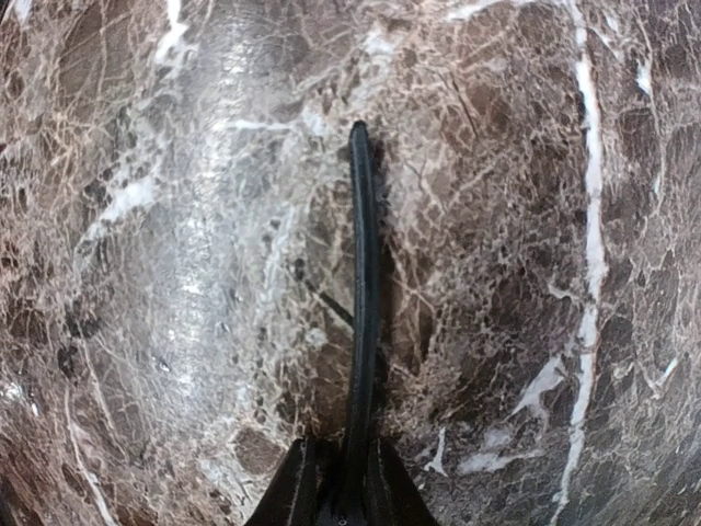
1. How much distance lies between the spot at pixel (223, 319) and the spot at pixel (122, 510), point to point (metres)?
approximately 0.095 m
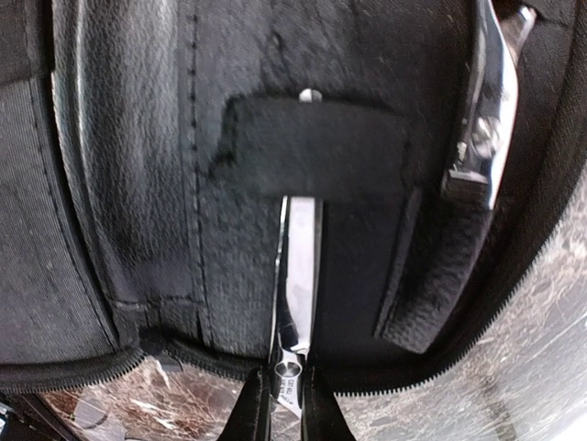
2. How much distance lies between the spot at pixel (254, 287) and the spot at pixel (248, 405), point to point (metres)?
approximately 0.031 m
